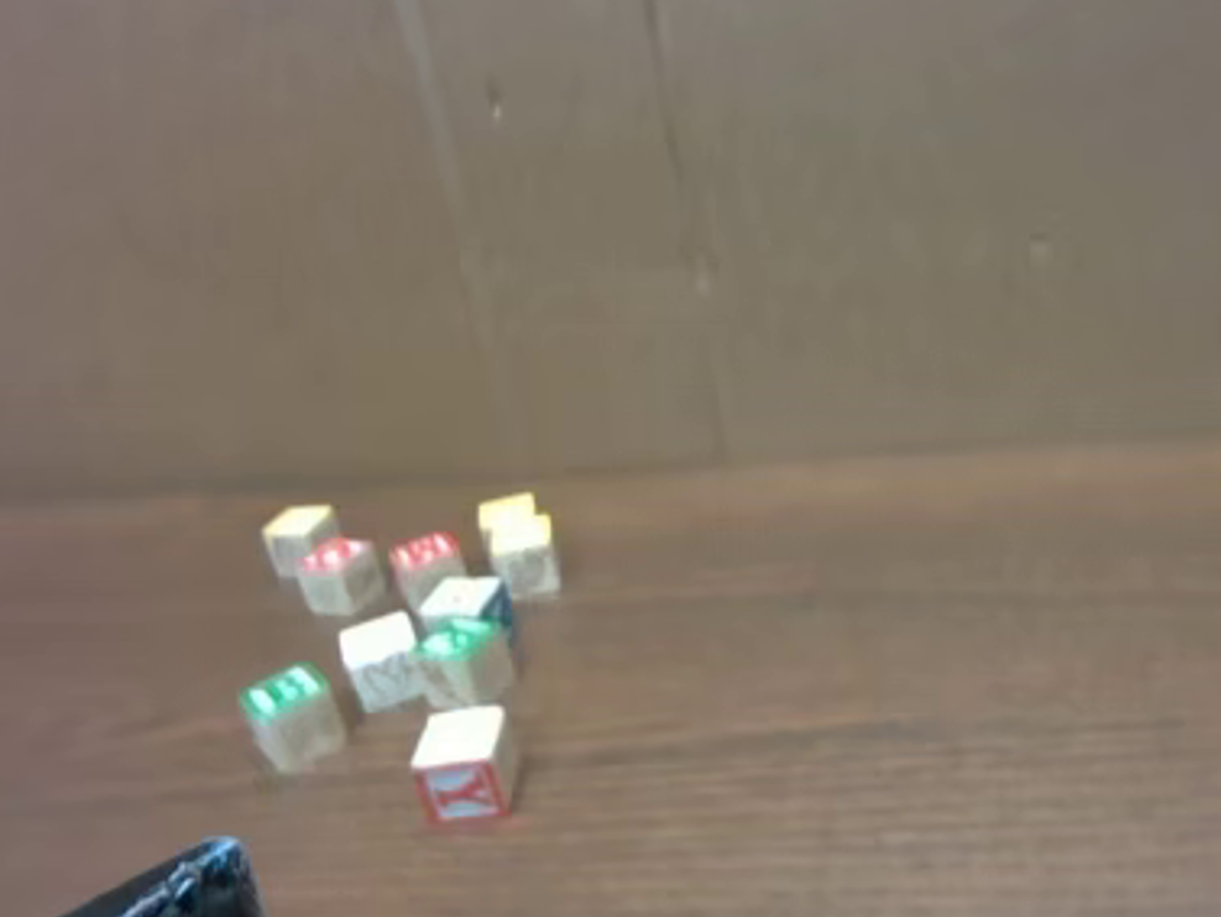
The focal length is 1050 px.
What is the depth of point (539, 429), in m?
0.675
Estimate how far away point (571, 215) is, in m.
0.602
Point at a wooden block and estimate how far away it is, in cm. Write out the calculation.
Position in the image: (341, 584)
Endpoints: (299, 576), (383, 576)
Span in pixels = 383 - 299 = 84 px
Physical span ≈ 4.3 cm
Distance from the camera = focal length · physical span / span in pixels = 1050 · 4.3 / 84 = 53.8 cm
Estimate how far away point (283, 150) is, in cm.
61.9
